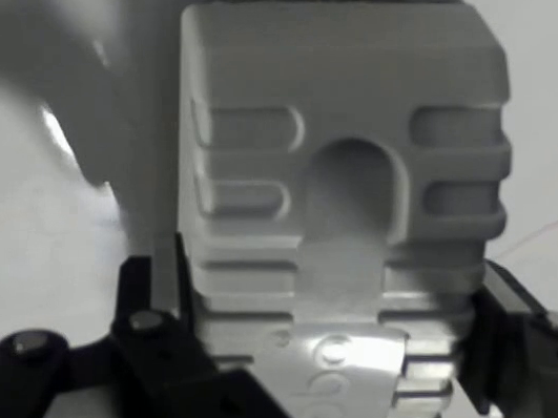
Find the distance between the surface at 43,309 and the camera. Measure in centimeters. Number only.

19

Determine whether the grey whiteboard eraser at 347,75 is positioned farther from the camera than the surface at 24,226. (yes/no)

no

Can you tell if the surface at 414,369 is closer to the camera than the surface at 11,408? (yes/no)

no

